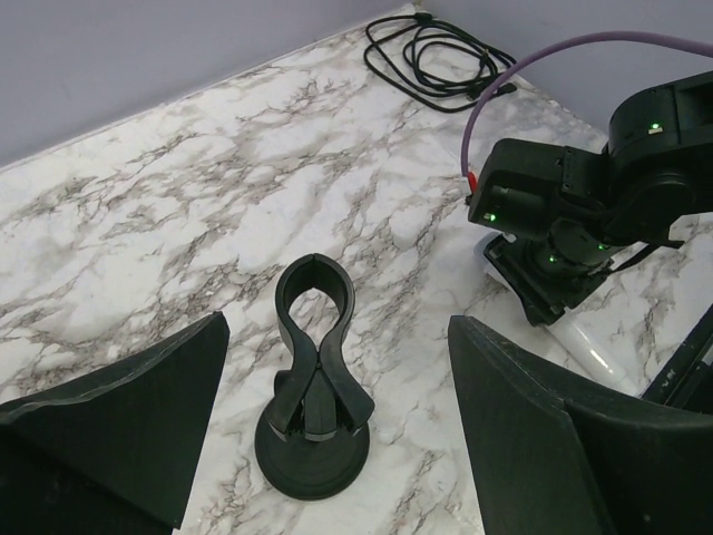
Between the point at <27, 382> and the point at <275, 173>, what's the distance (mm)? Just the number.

363

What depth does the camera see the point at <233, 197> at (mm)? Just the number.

561

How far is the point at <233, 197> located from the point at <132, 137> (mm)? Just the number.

179

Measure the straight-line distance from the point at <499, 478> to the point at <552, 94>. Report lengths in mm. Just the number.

810

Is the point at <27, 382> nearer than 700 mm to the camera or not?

Yes

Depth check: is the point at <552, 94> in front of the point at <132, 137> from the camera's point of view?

No

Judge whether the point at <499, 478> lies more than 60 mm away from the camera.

Yes

